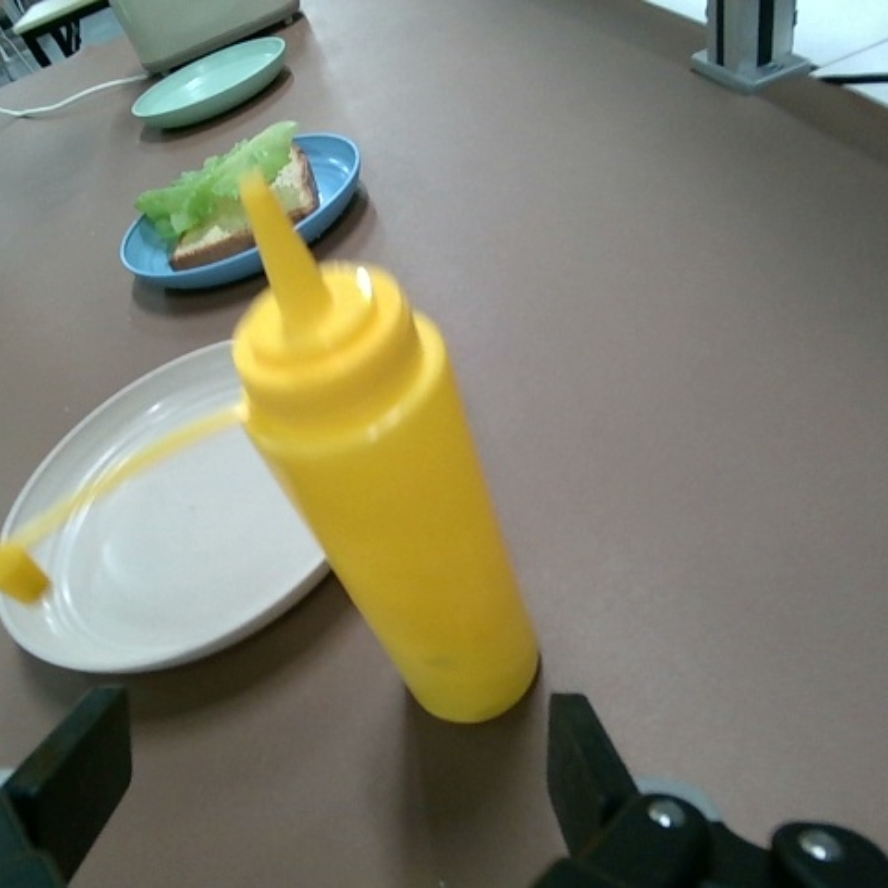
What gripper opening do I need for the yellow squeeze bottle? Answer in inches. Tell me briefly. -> Maybe 1.7 inches.
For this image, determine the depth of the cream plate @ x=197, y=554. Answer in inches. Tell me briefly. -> The depth is 12.8 inches.
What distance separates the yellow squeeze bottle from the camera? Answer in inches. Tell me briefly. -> Its depth is about 5.6 inches.
